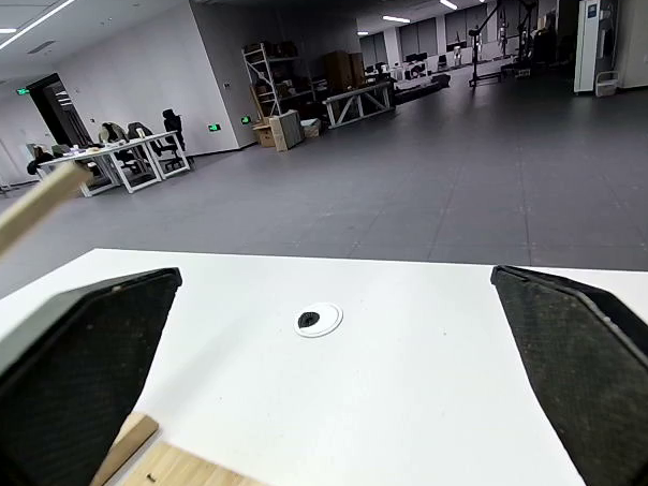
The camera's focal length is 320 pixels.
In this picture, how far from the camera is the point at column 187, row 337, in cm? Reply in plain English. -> The point at column 187, row 337 lies at roughly 40.5 centimetres from the camera.
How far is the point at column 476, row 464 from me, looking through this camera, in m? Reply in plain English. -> In this image, the depth of the point at column 476, row 464 is roughly 0.204 metres.
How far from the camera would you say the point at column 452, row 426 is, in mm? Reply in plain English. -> Seen from the camera, the point at column 452, row 426 lies at a depth of 229 millimetres.
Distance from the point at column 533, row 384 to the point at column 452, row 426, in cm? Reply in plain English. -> The straight-line distance between the point at column 452, row 426 and the point at column 533, row 384 is 18.6 centimetres.
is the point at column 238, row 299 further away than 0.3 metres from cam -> yes
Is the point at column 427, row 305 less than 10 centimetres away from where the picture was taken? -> no
